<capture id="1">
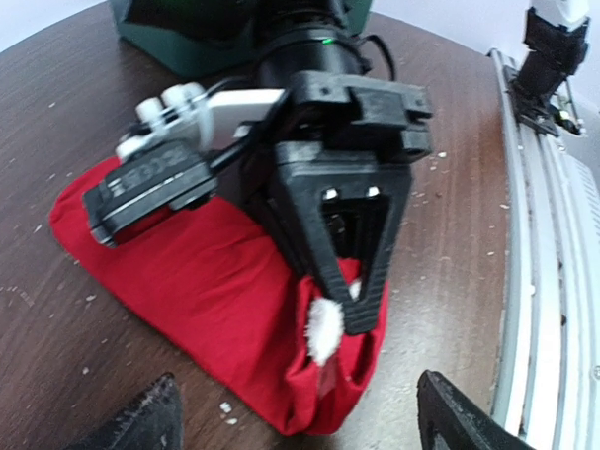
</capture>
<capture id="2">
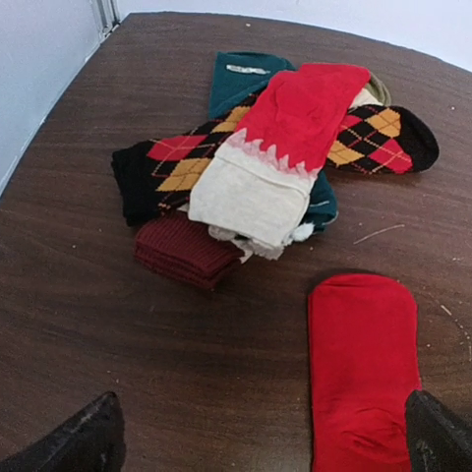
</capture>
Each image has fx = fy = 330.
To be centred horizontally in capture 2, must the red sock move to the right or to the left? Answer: left
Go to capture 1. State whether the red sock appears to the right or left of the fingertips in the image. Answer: left
